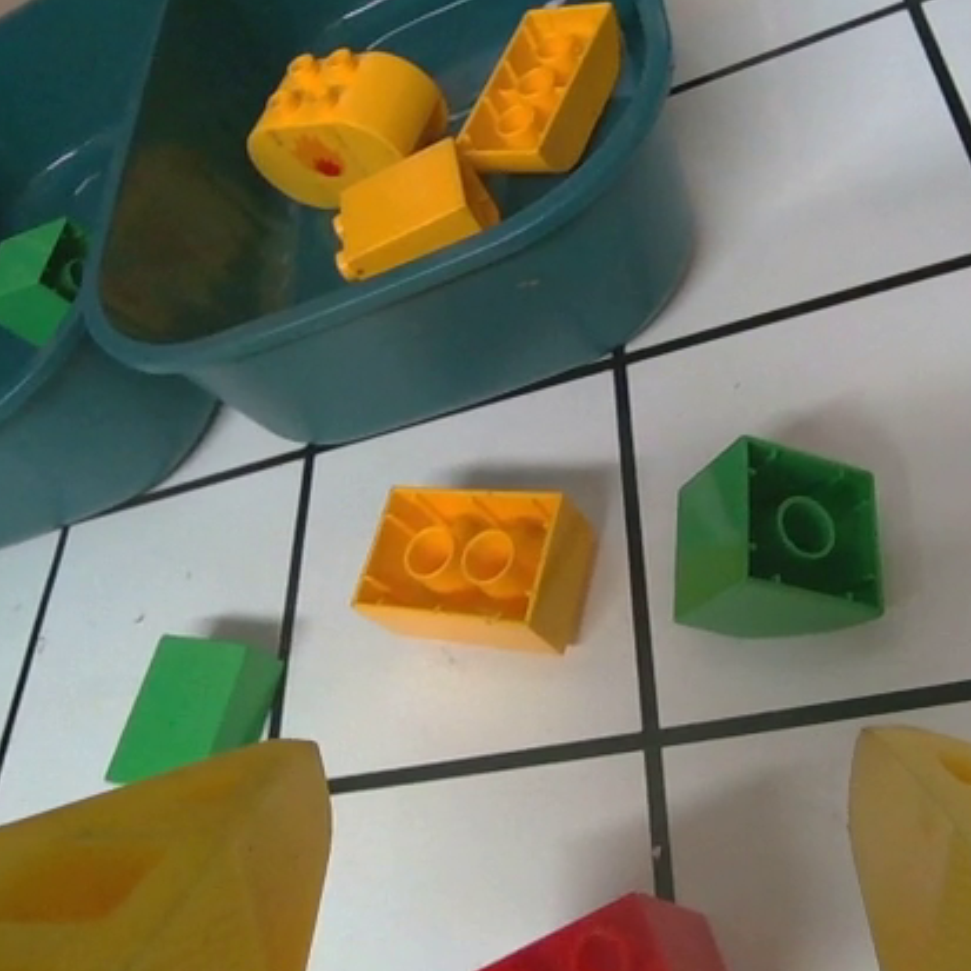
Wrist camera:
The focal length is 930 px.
(1) Pulled directly away from the camera, would the yellow lego located at [473, 560] lead the way ahead of the red lego located at [598, 955]?
Solution: Yes
(2) If the gripper traveled in a straight line from the camera to each object, which trip would be longer, the red lego located at [598, 955] or the yellow lego located at [473, 560]?
Solution: The yellow lego
(3) In standard image coordinates, where y grows downward, which of the red lego located at [598, 955] or the yellow lego located at [473, 560] has the larger y value?
Solution: The red lego
